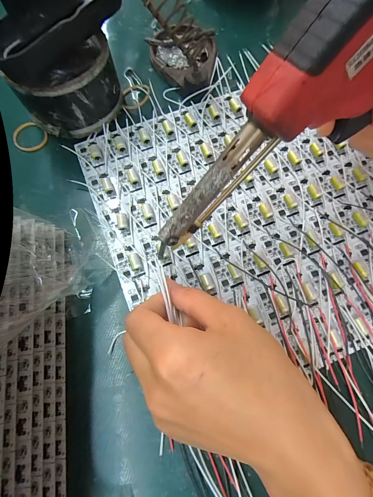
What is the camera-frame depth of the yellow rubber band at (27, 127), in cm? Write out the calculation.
Edge pixels: (12, 137), (48, 137)
Real span parallel to the image plane ≈ 3.3 cm
Span in pixels = 48 − 12 = 36 px
Focal length ≈ 250 px
Depth = focal length × real span / span in pixels = 250 × 3.3 / 36 = 22.9 cm
